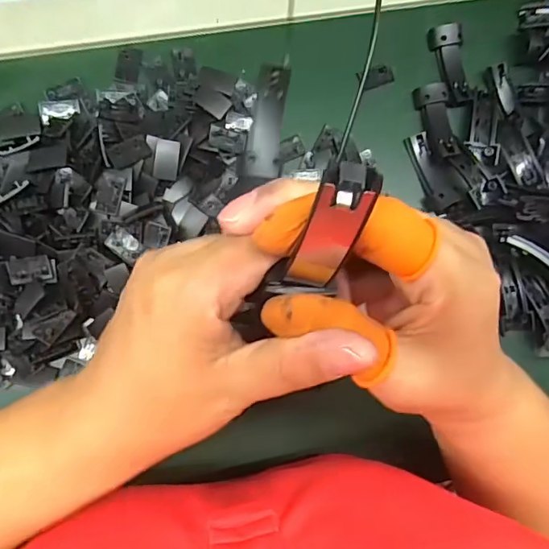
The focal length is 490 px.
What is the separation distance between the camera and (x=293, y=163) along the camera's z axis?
0.356m

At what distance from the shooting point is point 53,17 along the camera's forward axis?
33.2 cm

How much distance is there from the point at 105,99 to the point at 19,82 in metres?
0.065

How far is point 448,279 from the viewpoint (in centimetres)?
16.0

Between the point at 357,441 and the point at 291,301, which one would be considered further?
the point at 357,441

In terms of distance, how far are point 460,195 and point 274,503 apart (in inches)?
9.76

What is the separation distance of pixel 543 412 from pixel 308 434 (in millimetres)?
152

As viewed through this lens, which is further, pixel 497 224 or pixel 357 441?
pixel 497 224

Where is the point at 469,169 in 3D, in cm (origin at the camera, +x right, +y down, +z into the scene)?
(14.1, -7.6, 35.8)

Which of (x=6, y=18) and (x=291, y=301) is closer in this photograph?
(x=291, y=301)

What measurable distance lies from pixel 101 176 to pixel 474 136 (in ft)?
0.870

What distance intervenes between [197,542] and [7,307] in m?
0.198

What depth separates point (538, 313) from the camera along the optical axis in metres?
0.354

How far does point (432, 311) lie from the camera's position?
16.8 centimetres

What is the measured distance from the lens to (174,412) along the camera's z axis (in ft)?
0.602

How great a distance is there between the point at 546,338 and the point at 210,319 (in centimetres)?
28.8

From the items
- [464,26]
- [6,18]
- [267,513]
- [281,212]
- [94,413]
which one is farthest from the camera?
[464,26]

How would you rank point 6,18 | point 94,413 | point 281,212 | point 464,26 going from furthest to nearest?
point 464,26, point 6,18, point 94,413, point 281,212

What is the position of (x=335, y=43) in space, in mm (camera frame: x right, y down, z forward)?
(45, -172, 368)

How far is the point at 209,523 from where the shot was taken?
20.8 centimetres

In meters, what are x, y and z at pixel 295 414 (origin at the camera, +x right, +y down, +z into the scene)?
(0.014, 0.098, 0.346)

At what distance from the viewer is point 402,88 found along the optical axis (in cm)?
37.1

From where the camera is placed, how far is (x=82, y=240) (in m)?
0.308
